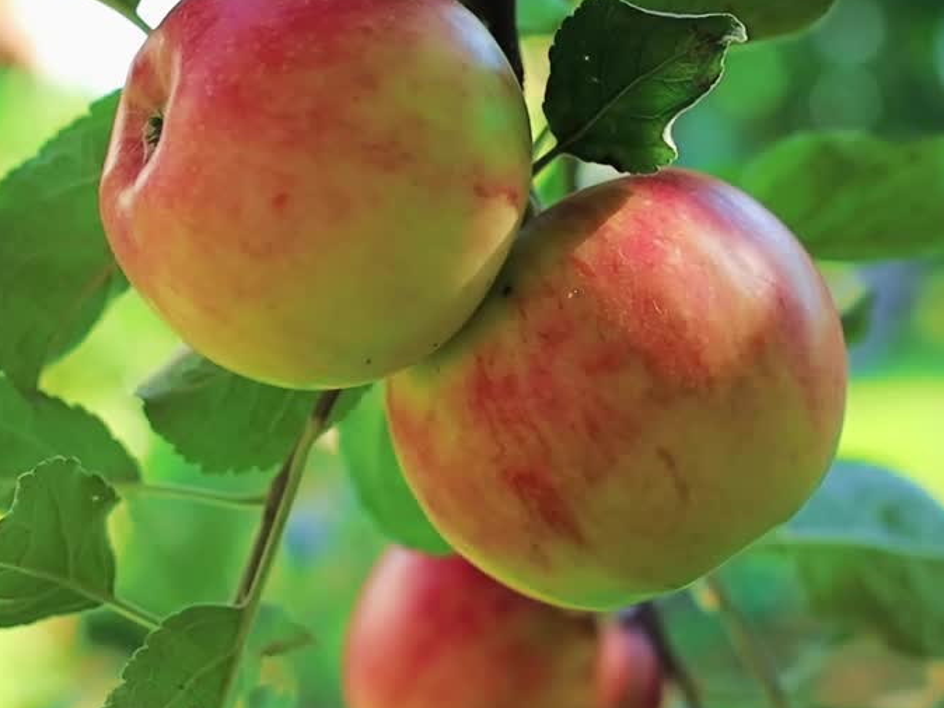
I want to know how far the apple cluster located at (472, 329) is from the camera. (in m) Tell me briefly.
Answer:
Around 0.352 m.
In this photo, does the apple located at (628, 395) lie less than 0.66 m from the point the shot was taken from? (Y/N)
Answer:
Y
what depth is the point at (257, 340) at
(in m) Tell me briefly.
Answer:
0.330 m, roughly.
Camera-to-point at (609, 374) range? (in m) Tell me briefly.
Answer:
About 0.341 m.
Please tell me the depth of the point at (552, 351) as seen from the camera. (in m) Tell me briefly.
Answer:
0.342 m.
